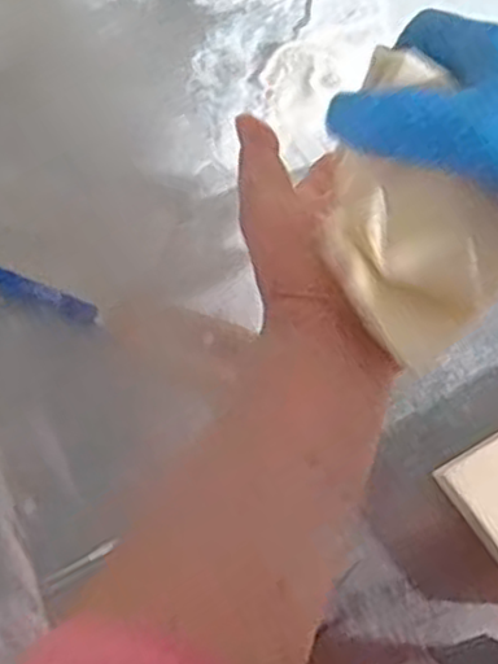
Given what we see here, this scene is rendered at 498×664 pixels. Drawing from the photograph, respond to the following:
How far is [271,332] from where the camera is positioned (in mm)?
351

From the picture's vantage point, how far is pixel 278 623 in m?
0.30

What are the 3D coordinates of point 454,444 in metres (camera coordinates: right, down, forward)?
(0.119, 0.064, 0.515)

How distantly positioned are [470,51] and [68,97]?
30.6cm

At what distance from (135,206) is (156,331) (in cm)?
8.0

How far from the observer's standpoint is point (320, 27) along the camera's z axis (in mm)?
566

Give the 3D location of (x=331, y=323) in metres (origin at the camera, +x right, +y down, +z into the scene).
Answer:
(0.033, -0.004, 0.353)

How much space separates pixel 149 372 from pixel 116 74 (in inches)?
7.84

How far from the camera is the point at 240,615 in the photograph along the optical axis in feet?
0.97

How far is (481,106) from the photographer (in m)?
0.32

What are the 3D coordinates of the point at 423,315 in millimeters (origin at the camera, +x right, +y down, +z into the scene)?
(68, -7, 344)

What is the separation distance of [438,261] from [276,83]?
0.854 ft

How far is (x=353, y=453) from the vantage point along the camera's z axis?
0.34m

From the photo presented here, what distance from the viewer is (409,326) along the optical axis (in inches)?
13.53

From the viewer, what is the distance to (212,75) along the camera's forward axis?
56.5 cm

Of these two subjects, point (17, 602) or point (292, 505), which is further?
point (17, 602)

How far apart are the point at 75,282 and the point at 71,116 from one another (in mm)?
116

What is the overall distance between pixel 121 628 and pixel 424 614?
0.26m

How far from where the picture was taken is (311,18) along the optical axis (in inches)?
22.41
